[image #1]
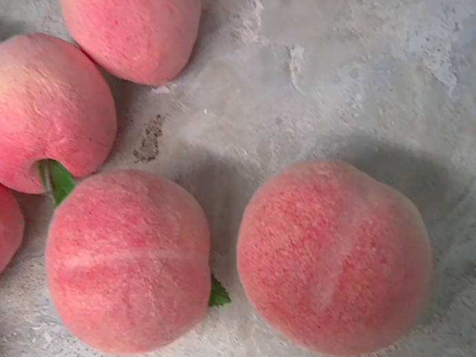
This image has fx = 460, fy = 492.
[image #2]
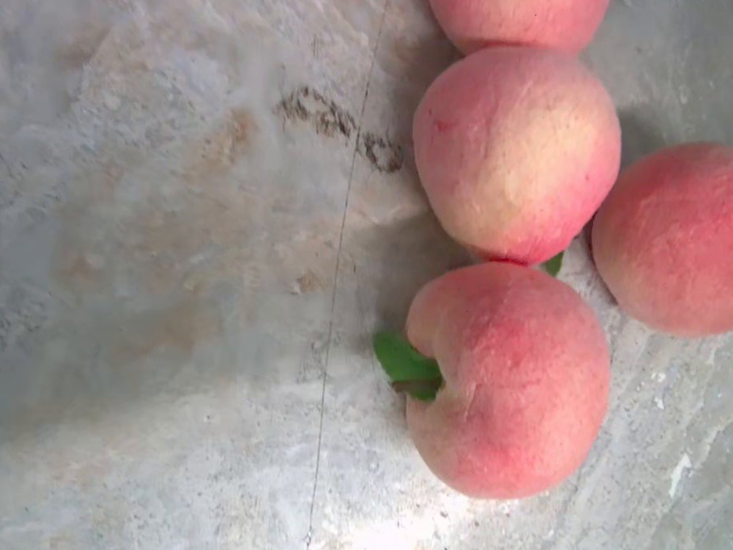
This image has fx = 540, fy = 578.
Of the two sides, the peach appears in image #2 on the right.
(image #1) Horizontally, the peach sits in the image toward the right.
